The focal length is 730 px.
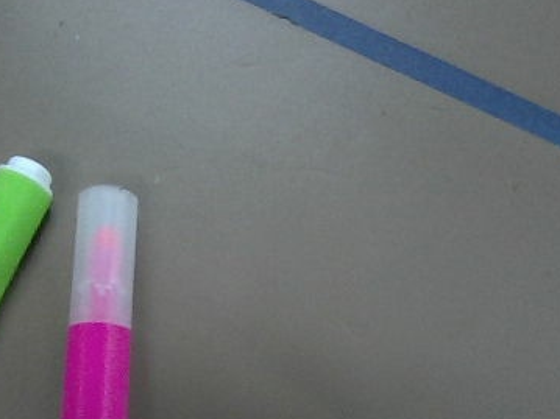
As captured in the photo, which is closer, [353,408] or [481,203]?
[353,408]

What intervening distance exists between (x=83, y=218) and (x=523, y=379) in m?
0.125

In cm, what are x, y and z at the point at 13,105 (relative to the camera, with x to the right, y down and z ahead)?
(-7.4, -2.9, 19.9)

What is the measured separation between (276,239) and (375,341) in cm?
3.8

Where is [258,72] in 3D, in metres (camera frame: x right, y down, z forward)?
(-0.007, -0.040, 0.215)

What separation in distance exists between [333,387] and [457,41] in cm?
11.4

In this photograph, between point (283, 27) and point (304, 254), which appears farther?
point (283, 27)

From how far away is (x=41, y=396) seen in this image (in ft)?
0.574

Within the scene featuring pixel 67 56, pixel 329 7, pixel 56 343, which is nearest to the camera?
pixel 56 343

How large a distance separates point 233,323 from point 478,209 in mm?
78

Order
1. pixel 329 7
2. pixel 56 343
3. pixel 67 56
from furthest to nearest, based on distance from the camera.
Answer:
pixel 329 7
pixel 67 56
pixel 56 343

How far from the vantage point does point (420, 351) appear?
0.641ft

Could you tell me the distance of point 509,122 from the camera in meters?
0.224

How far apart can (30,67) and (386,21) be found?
107 millimetres

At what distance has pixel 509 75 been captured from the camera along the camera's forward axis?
0.753 ft

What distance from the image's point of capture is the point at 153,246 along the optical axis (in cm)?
19.3

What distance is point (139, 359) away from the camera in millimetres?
182

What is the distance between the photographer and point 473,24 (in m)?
0.233

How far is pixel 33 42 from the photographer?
20.7 centimetres

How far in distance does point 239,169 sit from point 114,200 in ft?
0.125

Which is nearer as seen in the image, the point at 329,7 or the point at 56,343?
the point at 56,343

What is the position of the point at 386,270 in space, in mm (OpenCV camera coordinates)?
(29, 17, 201)

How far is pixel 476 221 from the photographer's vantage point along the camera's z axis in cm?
21.1
